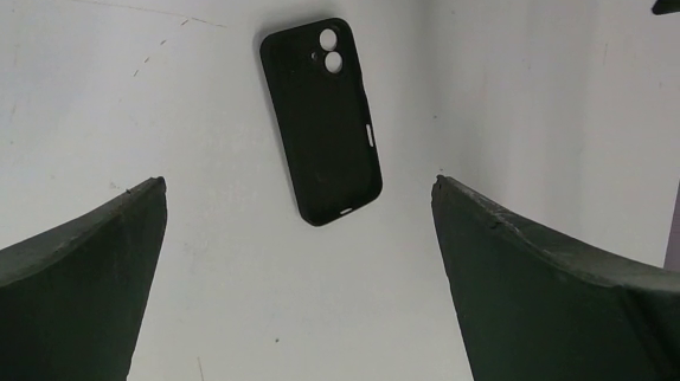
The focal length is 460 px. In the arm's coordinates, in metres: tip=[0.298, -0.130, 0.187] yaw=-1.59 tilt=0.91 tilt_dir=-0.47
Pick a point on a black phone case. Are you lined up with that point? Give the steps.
Black phone case: pixel (320, 105)
Going straight down, the gripper lands at: (167, 133)
Gap right in the picture ≈ 0.115 m
Gap up in the picture ≈ 0.015 m
Picture right, in the arm's axes = (cos(yaw), sin(yaw)) = (cos(-1.59), sin(-1.59)) = (-0.019, -1.000)
Picture up, in the arm's axes = (-sin(yaw), cos(yaw)) = (1.000, -0.019)
Move = gap right · picture right + gap up · picture up = 0.115 · (-0.019, -1.000) + 0.015 · (1.000, -0.019) = (0.013, -0.115) m
New position = tip + move = (0.298, -0.130) + (0.013, -0.115) = (0.311, -0.245) m
Distance to move = √(0.013² + (-0.115)²) = 0.116 m
Lined up (within 0.02 m)? 0.116 ≥ 0.02, so no
